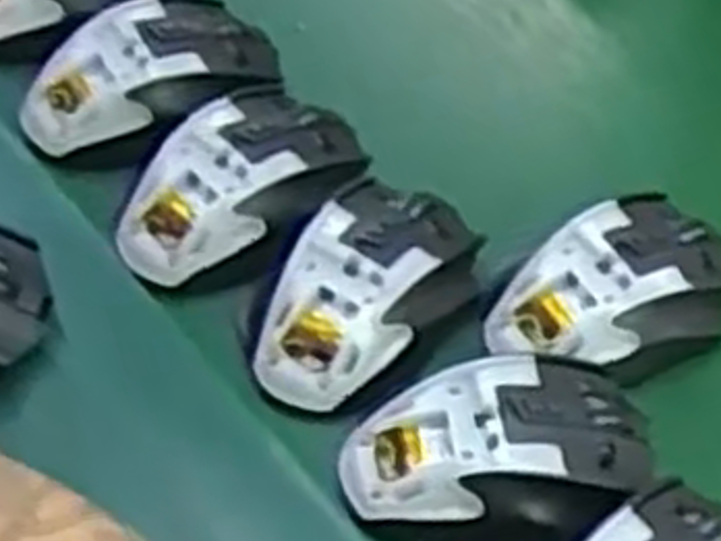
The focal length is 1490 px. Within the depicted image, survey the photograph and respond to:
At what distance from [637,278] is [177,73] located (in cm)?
22.4

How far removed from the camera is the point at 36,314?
1.918ft

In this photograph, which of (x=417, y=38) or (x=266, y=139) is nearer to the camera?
(x=266, y=139)

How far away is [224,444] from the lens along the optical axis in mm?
584

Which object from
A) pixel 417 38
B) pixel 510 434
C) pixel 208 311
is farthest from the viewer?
pixel 417 38

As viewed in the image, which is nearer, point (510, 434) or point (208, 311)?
point (510, 434)

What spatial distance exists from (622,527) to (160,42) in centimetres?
31.2

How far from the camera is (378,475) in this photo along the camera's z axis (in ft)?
1.858

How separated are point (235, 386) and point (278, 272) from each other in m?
0.050

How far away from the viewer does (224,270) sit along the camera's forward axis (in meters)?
0.624

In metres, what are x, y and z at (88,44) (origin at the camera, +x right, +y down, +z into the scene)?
(-0.123, -0.102, 0.677)

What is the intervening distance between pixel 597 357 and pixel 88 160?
0.789 feet

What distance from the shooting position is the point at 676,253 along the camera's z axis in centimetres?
61.5

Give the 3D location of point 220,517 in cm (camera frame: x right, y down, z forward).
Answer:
(-5.4, 9.5, 57.8)

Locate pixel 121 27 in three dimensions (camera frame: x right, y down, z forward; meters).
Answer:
(-0.108, -0.110, 0.680)

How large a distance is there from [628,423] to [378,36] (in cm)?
29.1

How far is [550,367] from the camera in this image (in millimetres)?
573

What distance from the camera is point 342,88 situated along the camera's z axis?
0.764 metres

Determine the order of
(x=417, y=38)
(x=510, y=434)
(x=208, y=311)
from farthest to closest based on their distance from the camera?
(x=417, y=38)
(x=208, y=311)
(x=510, y=434)

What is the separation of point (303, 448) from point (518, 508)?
93mm

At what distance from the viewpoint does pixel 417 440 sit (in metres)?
0.562

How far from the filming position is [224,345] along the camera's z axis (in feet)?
2.006

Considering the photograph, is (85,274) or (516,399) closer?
(516,399)
